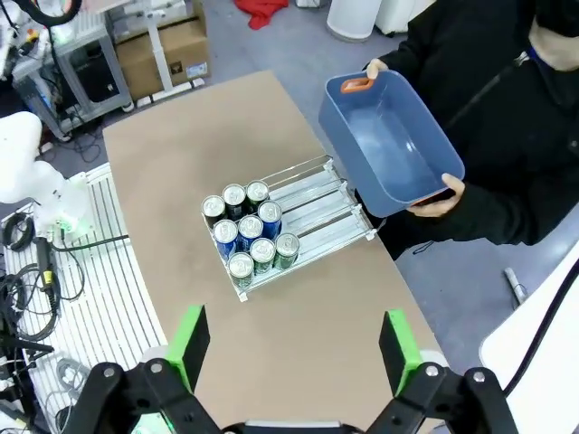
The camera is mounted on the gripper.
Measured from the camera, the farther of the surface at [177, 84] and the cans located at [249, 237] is the surface at [177, 84].
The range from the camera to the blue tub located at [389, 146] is 65.8 cm.
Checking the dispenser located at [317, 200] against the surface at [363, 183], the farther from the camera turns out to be the dispenser located at [317, 200].
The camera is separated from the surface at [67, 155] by 179.0 cm.
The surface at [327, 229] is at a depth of 82.8 cm.
